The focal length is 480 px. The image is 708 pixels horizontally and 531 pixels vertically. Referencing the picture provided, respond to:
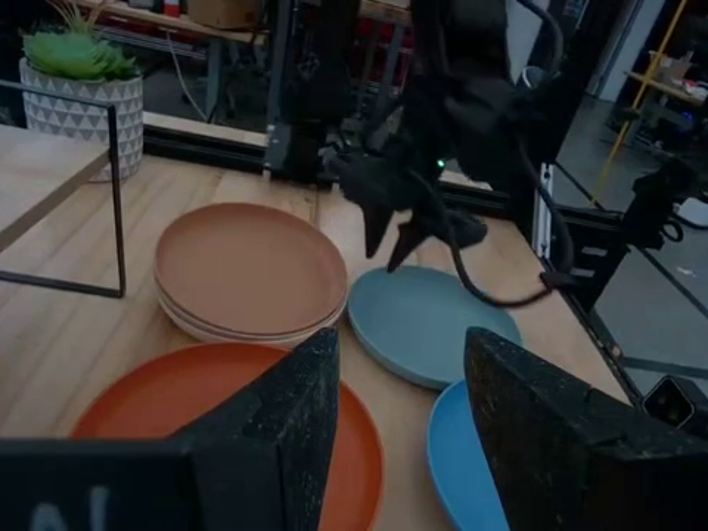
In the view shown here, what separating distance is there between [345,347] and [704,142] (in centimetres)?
67.1

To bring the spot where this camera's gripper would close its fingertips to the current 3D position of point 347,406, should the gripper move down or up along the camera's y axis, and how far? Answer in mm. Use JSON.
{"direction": "down", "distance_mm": 88}

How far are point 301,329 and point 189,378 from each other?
10.5 cm

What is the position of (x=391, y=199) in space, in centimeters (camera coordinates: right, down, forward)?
(3.4, -5.9, 43.0)

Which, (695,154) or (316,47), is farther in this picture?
(695,154)

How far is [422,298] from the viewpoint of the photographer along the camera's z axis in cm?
54.5

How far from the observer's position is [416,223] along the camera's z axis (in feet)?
1.541

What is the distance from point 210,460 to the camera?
0.038 metres

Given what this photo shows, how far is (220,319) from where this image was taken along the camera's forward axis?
43.5 centimetres

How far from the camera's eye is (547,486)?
69 mm

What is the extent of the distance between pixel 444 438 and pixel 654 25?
17.557 feet

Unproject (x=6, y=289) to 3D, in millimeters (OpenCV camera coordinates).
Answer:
(-304, 21, 422)

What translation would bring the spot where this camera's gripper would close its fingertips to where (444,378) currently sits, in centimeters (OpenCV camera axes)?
(6.8, 8.0, 31.3)

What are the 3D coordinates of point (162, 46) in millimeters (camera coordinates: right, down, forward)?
(-1360, -1563, 3435)

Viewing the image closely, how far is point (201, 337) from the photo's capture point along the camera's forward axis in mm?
410

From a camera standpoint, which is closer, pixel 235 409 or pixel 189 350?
pixel 235 409

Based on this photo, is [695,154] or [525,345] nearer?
[525,345]

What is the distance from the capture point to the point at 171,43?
132.08 inches

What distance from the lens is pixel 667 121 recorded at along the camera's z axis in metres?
3.576

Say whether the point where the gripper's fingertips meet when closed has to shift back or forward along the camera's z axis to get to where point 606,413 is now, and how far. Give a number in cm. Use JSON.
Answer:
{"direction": "back", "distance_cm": 4.4}

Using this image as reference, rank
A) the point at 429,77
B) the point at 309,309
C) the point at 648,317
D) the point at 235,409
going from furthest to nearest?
the point at 648,317 > the point at 309,309 > the point at 429,77 > the point at 235,409

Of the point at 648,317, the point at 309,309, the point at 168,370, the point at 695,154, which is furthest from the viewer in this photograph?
the point at 648,317

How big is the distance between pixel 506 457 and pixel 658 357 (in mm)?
2370

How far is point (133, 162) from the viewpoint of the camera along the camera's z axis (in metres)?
0.636

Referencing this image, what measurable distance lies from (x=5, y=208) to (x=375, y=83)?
3206 mm

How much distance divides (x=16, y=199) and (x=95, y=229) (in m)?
0.254

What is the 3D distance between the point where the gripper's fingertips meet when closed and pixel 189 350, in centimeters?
30.4
